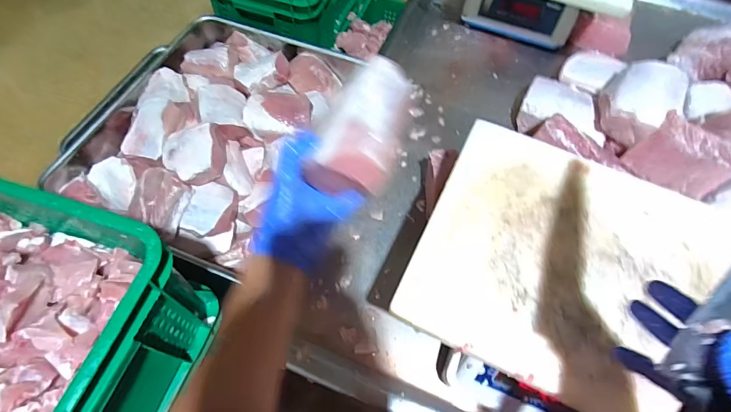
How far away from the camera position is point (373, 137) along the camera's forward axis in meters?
0.36

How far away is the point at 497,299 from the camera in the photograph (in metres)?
0.45

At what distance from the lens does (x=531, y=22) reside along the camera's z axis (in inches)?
35.40

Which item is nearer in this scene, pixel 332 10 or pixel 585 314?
pixel 585 314

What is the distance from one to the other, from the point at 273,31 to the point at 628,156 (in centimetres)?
96.1

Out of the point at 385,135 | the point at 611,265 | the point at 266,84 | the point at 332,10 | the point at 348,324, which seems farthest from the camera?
the point at 332,10

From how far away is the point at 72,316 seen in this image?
0.49m

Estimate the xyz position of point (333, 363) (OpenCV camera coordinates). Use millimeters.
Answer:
(-44, 215, 553)

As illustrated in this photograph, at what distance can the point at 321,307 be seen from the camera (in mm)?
611

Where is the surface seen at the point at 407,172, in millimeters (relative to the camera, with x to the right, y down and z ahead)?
(77, -61, 743)

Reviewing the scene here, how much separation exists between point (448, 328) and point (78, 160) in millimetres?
955

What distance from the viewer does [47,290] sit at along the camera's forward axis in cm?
49.5

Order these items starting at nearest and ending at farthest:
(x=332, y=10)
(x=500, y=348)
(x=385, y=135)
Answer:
1. (x=385, y=135)
2. (x=500, y=348)
3. (x=332, y=10)

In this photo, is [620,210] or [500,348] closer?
[500,348]

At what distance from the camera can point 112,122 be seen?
1.01 meters

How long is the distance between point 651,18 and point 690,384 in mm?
1186

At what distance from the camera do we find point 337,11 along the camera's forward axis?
1.34 m

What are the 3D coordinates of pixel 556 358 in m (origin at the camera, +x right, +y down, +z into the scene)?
(0.199, 0.159, 0.424)

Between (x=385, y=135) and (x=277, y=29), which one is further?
(x=277, y=29)

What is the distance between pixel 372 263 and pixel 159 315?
0.31 metres

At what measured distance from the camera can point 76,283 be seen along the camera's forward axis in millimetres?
516

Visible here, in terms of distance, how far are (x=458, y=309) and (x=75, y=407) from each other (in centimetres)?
40.0

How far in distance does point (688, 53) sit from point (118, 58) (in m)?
2.13
